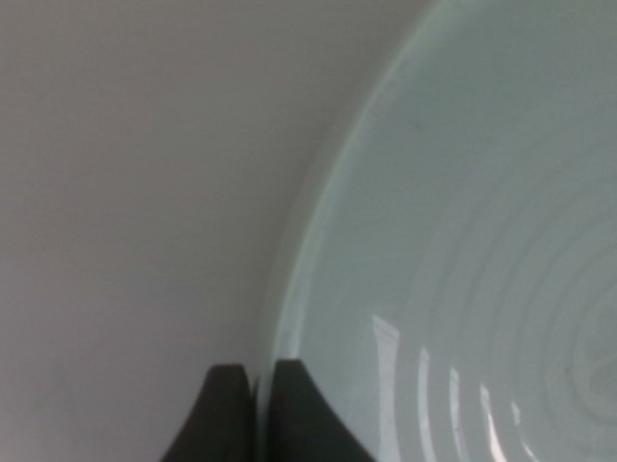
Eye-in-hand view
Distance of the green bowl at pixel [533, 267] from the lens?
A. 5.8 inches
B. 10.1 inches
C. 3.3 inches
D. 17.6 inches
A
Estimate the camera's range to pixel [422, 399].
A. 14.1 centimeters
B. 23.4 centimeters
A
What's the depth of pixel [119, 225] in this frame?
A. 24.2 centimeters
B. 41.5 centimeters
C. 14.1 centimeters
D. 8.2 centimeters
C
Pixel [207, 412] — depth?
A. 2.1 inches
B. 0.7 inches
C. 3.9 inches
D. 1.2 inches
C
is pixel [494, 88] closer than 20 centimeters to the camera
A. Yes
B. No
A
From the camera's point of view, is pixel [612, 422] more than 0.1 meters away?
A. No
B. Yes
B
